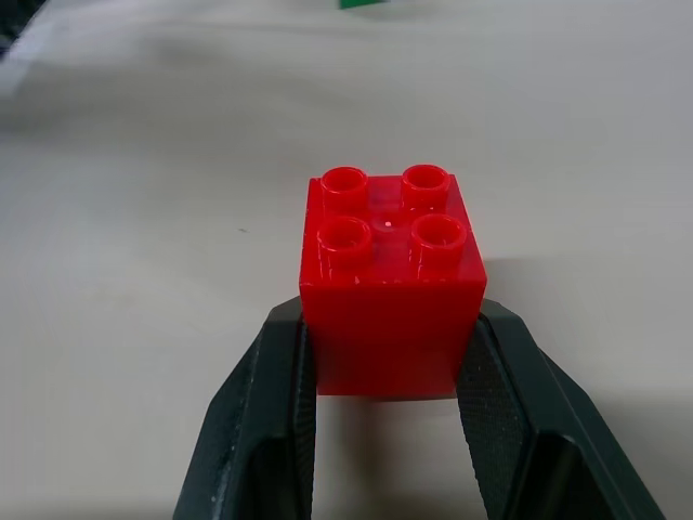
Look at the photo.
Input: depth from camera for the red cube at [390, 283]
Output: About 7.1 cm
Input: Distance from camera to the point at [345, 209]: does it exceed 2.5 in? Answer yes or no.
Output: Yes
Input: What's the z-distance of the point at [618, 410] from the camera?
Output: About 8.7 cm
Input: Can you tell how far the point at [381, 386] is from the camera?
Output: About 8.8 cm
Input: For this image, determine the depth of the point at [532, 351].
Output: About 6.8 cm
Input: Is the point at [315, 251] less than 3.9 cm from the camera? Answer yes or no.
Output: No
